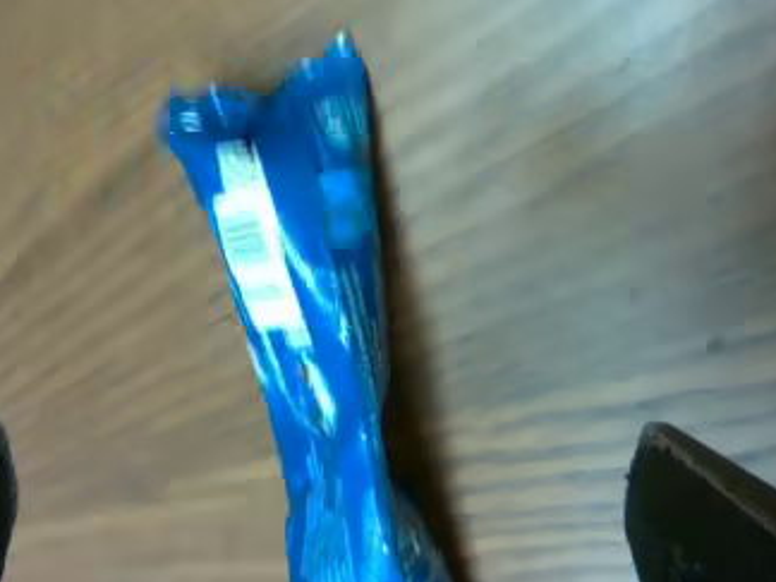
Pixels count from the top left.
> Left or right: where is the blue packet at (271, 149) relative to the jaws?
Left.
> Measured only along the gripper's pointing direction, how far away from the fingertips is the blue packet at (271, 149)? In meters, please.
0.117 m.
